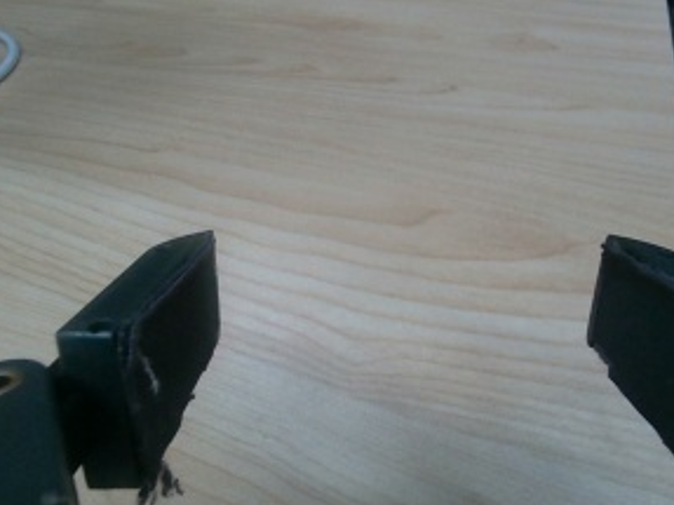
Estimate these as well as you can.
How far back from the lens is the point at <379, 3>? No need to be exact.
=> 0.35 m
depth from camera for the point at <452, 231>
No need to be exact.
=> 0.19 m
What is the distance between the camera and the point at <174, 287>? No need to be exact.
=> 0.08 m
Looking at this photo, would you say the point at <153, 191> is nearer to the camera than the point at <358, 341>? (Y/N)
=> N
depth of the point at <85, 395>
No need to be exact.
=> 0.07 m
